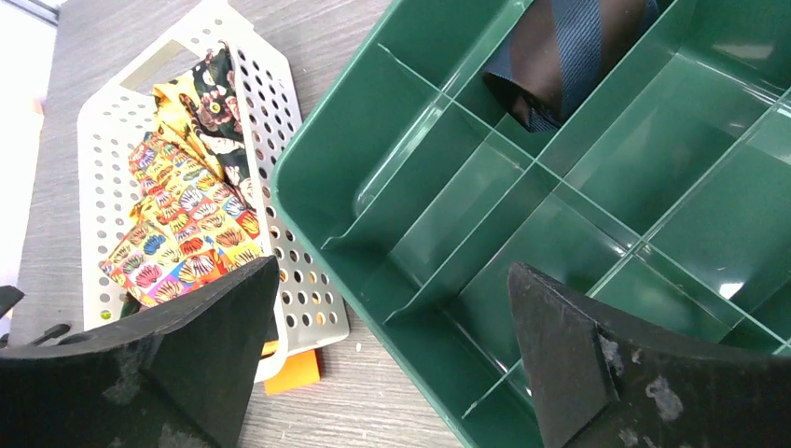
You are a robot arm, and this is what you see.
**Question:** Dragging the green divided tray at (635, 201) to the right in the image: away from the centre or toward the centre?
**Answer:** Away from the centre.

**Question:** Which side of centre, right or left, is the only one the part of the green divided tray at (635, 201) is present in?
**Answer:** Right.

